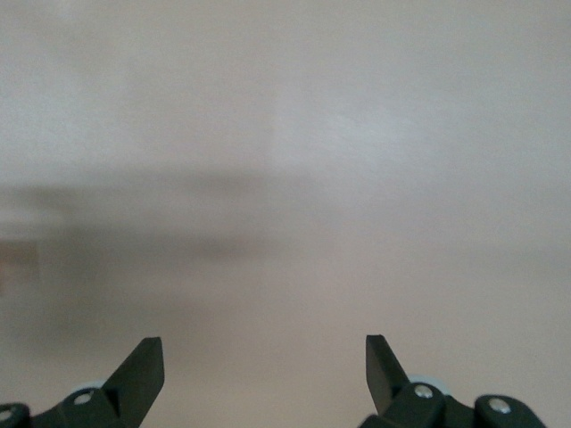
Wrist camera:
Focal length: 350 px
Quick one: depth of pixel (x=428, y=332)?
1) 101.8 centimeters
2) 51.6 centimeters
2
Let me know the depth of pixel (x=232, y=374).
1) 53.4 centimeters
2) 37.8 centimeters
1
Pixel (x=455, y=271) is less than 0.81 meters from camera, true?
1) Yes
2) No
1
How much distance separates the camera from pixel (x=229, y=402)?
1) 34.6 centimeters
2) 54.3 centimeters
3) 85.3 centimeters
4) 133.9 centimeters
2
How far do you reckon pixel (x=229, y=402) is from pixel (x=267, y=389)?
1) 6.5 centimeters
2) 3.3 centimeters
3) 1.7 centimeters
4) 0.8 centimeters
1
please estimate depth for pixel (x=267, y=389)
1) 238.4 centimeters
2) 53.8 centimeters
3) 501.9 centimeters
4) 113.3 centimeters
2
